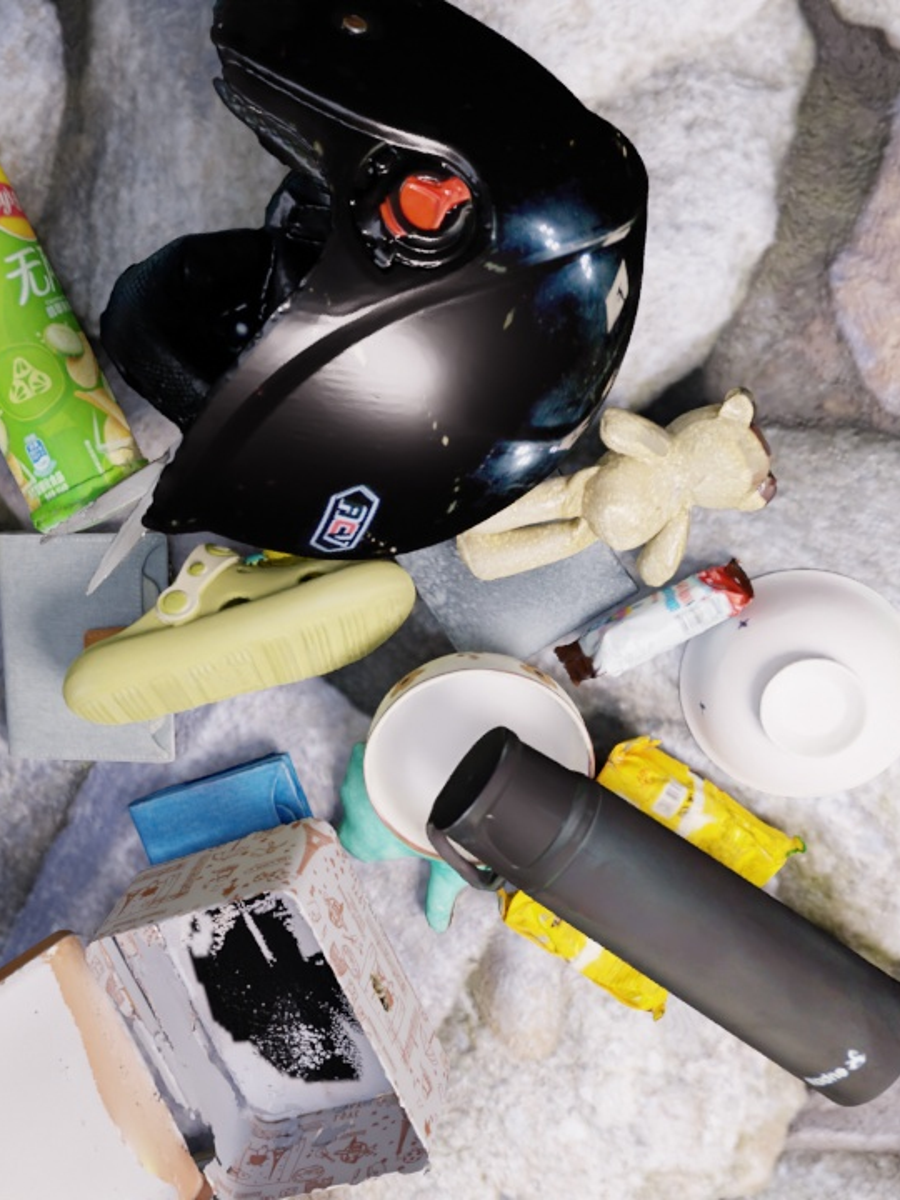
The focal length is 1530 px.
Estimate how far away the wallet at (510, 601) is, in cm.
79.8
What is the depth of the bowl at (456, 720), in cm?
78.2
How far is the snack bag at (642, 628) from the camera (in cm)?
76.7
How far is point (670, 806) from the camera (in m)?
0.770
